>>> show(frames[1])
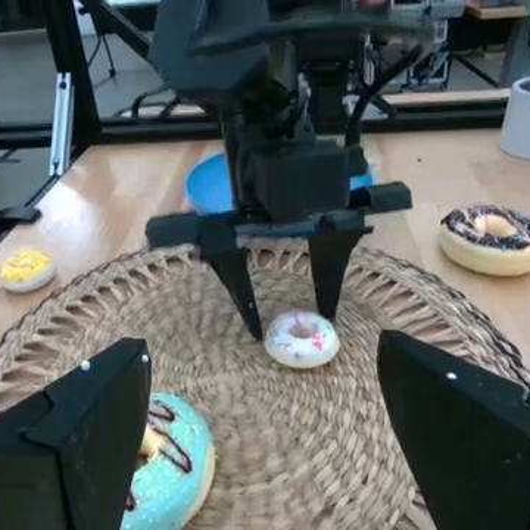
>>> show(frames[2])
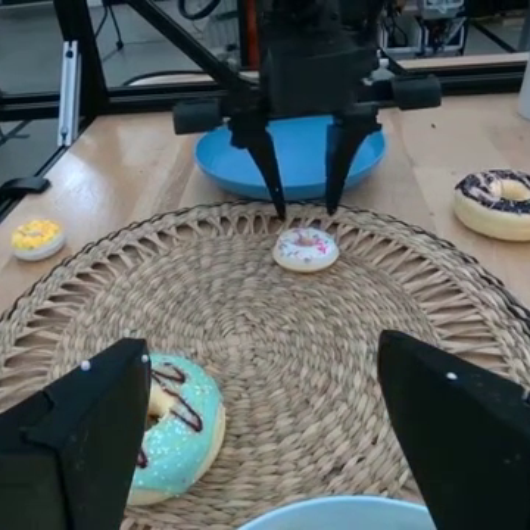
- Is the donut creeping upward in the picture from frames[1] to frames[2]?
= yes
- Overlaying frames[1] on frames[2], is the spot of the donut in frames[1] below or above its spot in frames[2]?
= below
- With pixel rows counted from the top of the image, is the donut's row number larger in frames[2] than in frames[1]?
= no
